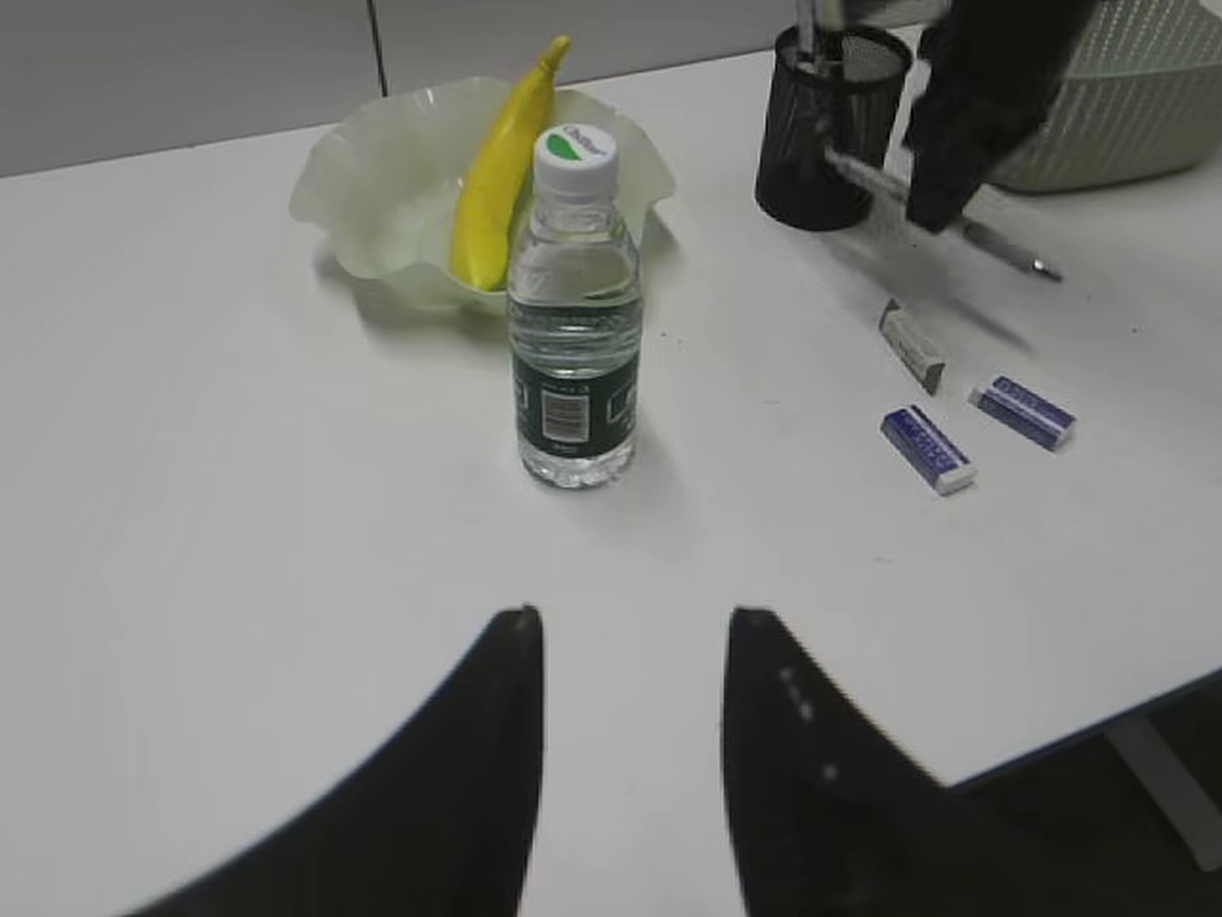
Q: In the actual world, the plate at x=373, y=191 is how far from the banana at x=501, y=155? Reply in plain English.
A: The real-world distance between the plate at x=373, y=191 and the banana at x=501, y=155 is approximately 8.4 cm.
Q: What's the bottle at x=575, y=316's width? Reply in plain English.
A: For the bottle at x=575, y=316, the width is 5.6 cm.
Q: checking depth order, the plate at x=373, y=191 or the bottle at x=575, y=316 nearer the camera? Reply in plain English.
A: Looking at the plate at x=373, y=191 and the bottle at x=575, y=316, what sits nearer the lens is the bottle.
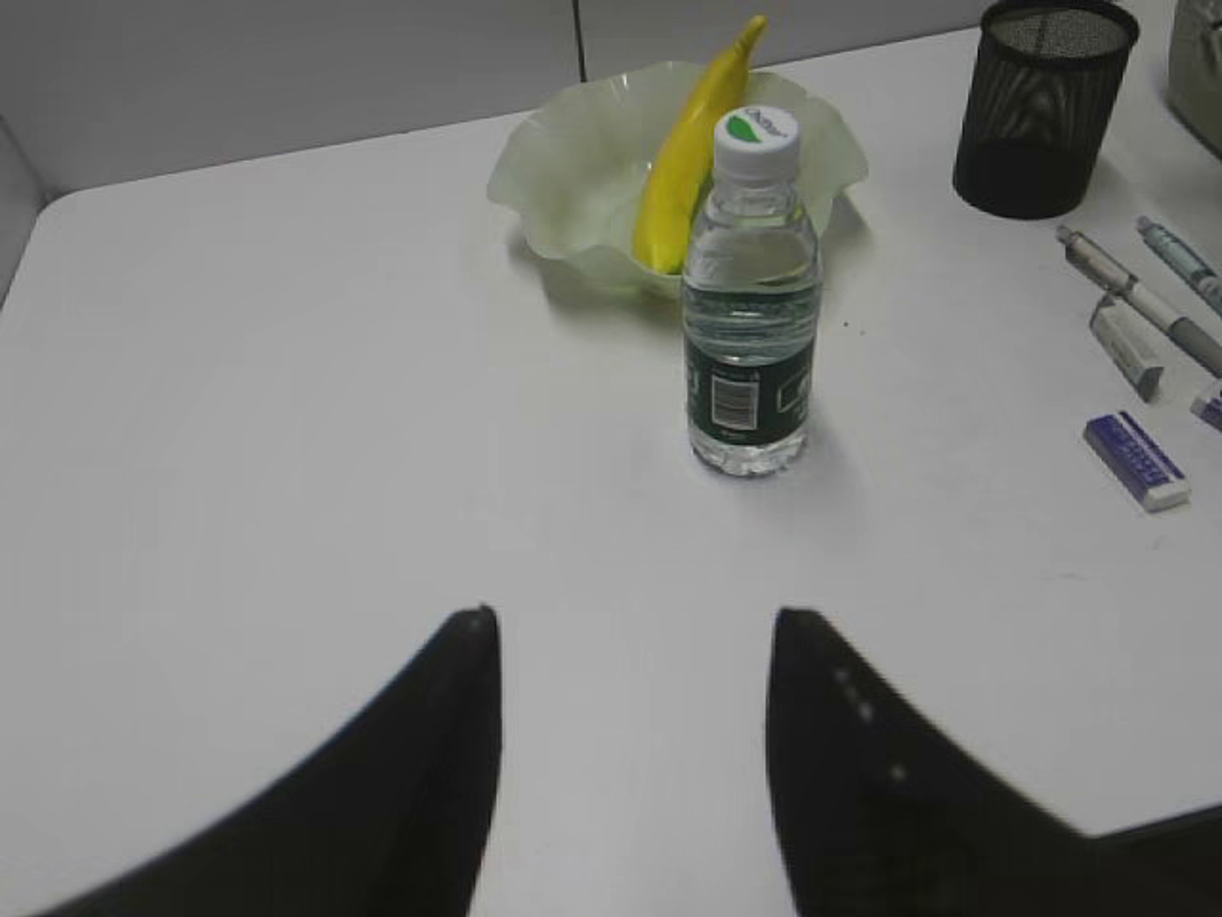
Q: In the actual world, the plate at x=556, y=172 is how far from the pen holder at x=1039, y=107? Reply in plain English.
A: The real-world distance between the plate at x=556, y=172 and the pen holder at x=1039, y=107 is approximately 28.1 cm.
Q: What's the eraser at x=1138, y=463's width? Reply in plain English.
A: For the eraser at x=1138, y=463, the width is 2.3 cm.
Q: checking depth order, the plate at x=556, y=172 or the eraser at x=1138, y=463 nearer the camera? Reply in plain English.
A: Looking at the plate at x=556, y=172 and the eraser at x=1138, y=463, what sits nearer the lens is the eraser.
